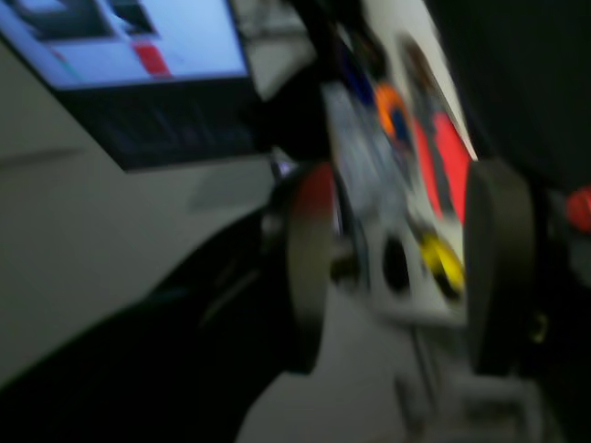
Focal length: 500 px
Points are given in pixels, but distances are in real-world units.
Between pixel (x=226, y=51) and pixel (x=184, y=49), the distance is 8.1 cm.
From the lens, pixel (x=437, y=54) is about 37.9 cm away.
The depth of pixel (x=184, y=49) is 106.9 cm.
